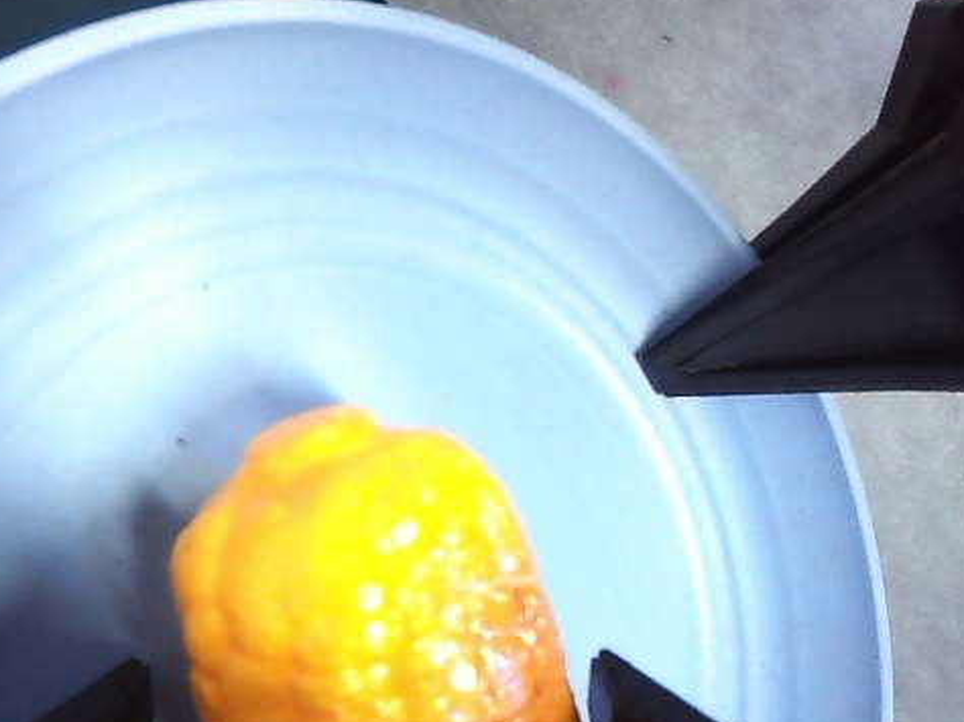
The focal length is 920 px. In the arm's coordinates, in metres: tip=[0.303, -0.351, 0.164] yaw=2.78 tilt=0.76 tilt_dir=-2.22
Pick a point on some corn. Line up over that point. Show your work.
Corn: pixel (389, 704)
Going straight down, the gripper lands at: (380, 680)
Offset right in the image ~ -0.005 m
Offset up in the image ~ -0.005 m
Image right, in the arm's axes = (cos(yaw), sin(yaw)) = (cos(2.78), sin(2.78)) = (-0.935, 0.354)
Image up, in the arm's axes = (-sin(yaw), cos(yaw)) = (-0.354, -0.935)
Move = offset right * image right + offset up * image up = -0.005 * (-0.935, 0.354) + (-0.005) * (-0.354, -0.935) = (0.006, 0.003) m
Target = tip + move = (0.303, -0.351) + (0.006, 0.003) = (0.309, -0.348) m
Length of the move = sqrt(0.006**2 + 0.003**2) = 0.007 m
Already lined up (within 0.02 m)? 0.007 < 0.02, so yes
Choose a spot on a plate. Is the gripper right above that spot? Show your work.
Plate: pixel (15, 316)
Going straight down, the gripper lands at: (380, 680)
Offset right in the image ~ -0.054 m
Offset up in the image ~ 0.051 m
Image right, in the arm's axes = (cos(yaw), sin(yaw)) = (cos(2.78), sin(2.78)) = (-0.935, 0.354)
Image up, in the arm's axes = (-sin(yaw), cos(yaw)) = (-0.354, -0.935)
Move = offset right * image right + offset up * image up = -0.054 * (-0.935, 0.354) + 0.051 * (-0.354, -0.935) = (0.032, -0.067) m
Target = tip + move = (0.303, -0.351) + (0.032, -0.067) = (0.335, -0.418) m
Length of the move = sqrt(0.032**2 + (-0.067)**2) = 0.074 m
Lined up (within 0.02 m)? 0.074 >= 0.02, so no
